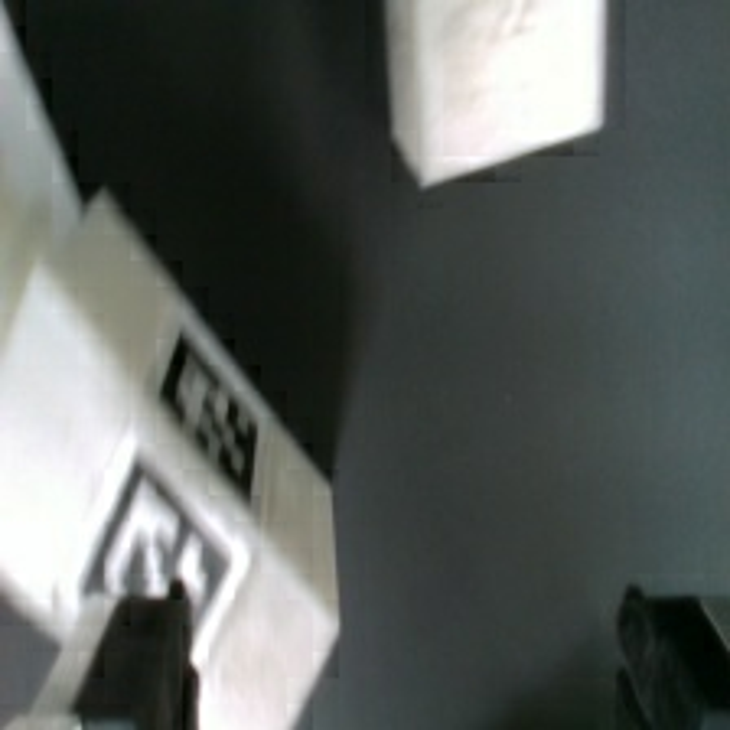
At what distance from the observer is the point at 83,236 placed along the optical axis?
9.3 centimetres

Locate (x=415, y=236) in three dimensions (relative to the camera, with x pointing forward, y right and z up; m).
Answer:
(0.118, 0.010, 0.016)

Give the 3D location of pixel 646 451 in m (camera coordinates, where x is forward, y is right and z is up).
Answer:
(0.138, 0.074, -0.014)

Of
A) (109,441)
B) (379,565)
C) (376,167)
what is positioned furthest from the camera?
(379,565)

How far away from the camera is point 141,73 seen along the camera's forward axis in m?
0.10

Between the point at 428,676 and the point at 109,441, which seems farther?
the point at 428,676

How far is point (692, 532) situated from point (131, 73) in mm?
157

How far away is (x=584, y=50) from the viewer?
0.08m

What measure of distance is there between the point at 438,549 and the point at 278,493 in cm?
4.9

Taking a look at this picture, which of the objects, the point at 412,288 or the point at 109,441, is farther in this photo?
the point at 412,288

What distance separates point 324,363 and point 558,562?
73 millimetres

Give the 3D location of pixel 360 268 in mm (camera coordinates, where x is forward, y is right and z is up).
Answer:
(118, -2, 12)

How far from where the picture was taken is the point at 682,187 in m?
0.12

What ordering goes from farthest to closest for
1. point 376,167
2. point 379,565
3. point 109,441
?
point 379,565, point 376,167, point 109,441

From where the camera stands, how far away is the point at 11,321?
3.24 inches

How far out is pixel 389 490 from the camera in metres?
0.13

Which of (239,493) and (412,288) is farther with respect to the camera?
(412,288)

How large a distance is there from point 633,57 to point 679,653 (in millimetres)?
78

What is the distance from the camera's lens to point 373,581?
0.443ft

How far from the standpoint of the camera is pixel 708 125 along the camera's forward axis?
12.2 centimetres

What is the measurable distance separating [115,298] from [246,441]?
2.9cm

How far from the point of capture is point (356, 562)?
0.13 m

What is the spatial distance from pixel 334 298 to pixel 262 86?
0.098ft
